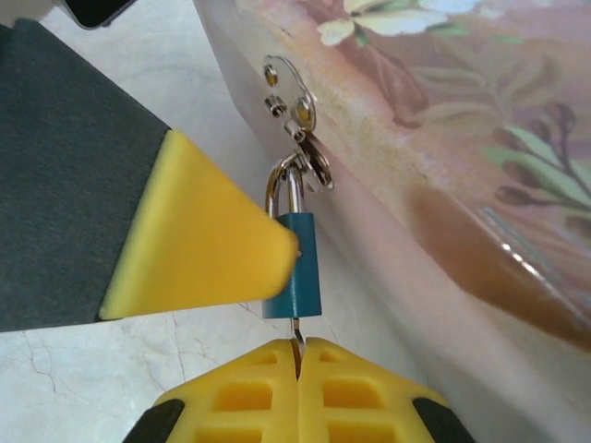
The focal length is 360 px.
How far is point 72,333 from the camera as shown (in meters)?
0.20

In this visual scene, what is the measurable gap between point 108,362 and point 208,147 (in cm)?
13.7

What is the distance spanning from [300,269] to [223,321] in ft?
0.32

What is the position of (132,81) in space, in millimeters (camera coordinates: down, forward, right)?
(-121, 309, -136)

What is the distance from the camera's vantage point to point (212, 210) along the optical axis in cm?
7.0

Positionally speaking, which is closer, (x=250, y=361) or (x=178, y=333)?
(x=250, y=361)

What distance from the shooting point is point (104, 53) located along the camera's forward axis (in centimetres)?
35.2

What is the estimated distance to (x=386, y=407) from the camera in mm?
61

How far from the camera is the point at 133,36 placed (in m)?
0.35

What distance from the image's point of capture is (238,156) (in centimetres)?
22.2

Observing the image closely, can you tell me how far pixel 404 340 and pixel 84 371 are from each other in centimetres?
16.2

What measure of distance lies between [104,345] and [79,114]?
16.7 cm

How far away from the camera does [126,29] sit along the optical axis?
0.36 m

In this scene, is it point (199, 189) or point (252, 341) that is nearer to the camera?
point (199, 189)

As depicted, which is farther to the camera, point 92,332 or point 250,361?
point 92,332

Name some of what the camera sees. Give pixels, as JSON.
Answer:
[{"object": "pink tin", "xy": [443, 129]}, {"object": "key", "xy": [295, 330]}]

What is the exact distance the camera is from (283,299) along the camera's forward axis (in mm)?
90

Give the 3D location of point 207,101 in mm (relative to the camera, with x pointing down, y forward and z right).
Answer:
(-87, 259, -60)
